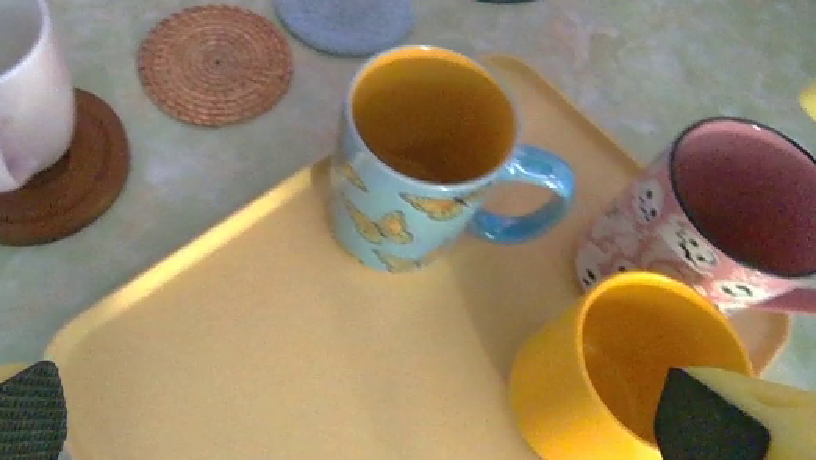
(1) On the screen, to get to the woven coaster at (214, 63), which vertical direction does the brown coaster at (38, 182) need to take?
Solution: Up.
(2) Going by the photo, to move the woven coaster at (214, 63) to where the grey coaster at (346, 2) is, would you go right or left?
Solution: Right.
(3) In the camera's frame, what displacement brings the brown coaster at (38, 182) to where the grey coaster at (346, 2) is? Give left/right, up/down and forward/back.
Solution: Right: 184 millimetres, then up: 137 millimetres, then forward: 111 millimetres.
